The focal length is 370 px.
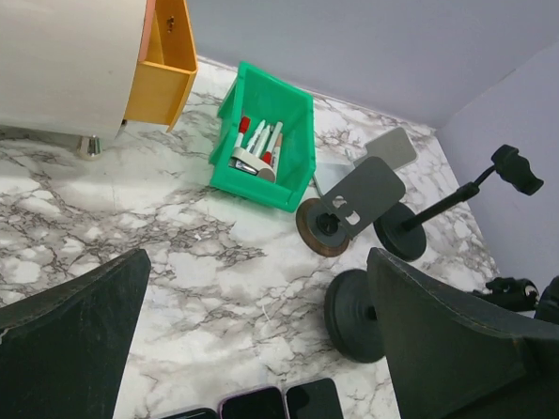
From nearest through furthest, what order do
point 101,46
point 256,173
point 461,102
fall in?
point 101,46 < point 256,173 < point 461,102

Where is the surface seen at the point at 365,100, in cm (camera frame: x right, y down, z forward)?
(18.3, -23.1, 78.0)

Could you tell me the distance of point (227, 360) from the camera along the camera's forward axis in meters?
0.383

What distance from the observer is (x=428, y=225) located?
70.2cm

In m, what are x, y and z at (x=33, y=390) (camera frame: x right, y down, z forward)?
(-0.052, 0.038, 0.076)

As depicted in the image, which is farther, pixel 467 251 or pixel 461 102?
pixel 461 102

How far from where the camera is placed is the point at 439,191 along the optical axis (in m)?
0.782

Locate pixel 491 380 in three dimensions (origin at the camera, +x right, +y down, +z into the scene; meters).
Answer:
(0.038, 0.031, 0.066)

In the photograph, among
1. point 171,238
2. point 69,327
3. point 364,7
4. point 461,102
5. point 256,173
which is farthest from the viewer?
point 461,102

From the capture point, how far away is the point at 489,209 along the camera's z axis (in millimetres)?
808

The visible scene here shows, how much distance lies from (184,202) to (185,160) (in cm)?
6.3

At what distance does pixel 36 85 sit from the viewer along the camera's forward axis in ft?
0.888

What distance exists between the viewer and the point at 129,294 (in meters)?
0.127

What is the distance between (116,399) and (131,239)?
293 millimetres

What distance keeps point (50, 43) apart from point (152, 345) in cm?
26.8

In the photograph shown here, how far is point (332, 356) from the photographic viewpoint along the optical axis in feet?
1.481

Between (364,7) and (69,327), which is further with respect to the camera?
(364,7)

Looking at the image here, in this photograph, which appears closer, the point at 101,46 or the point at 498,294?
the point at 101,46

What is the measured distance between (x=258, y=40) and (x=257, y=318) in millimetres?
433

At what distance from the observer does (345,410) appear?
16.79 inches

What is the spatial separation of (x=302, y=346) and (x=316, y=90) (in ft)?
1.593

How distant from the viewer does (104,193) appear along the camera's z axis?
39.8 centimetres

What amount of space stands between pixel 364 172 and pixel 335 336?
0.679 ft
